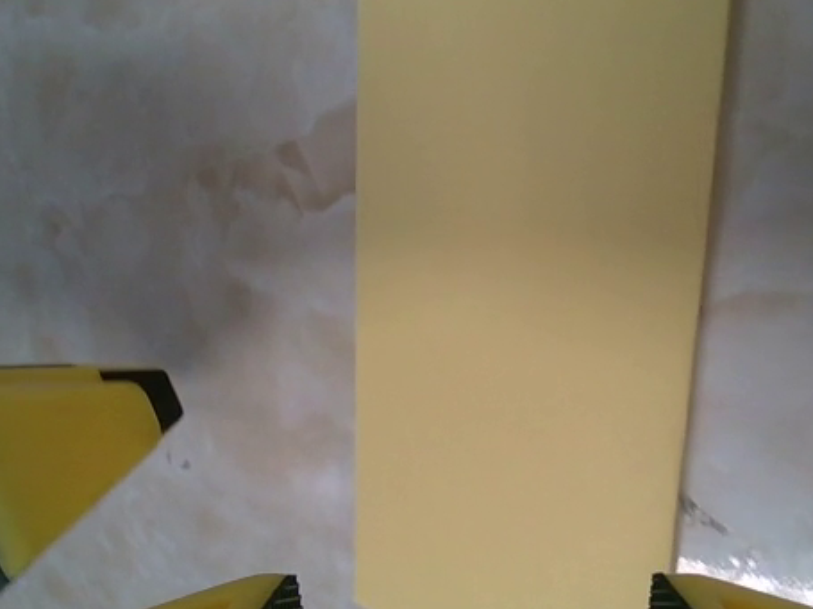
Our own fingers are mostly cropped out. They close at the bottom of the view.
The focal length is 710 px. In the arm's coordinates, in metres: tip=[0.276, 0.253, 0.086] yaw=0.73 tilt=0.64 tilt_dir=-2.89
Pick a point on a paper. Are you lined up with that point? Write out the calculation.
Paper: pixel (545, 40)
Where the gripper would land if lowered straight down: (663, 450)
Gap right in the picture ≈ -0.029 m
Gap up in the picture ≈ 0.090 m
Picture right, in the arm's axes = (cos(yaw), sin(yaw)) = (cos(0.73), sin(0.73)) = (0.745, 0.667)
Picture up, in the arm's axes = (-sin(yaw), cos(yaw)) = (-0.667, 0.745)
Move = gap right · picture right + gap up · picture up = -0.029 · (0.745, 0.667) + 0.090 · (-0.667, 0.745) = (-0.082, 0.048) m
Target = tip + move = (0.276, 0.253) + (-0.082, 0.048) = (0.194, 0.301) m
Distance to move = √((-0.082)² + 0.048²) = 0.095 m
Lined up (within 0.02 m)? 0.095 ≥ 0.02, so no
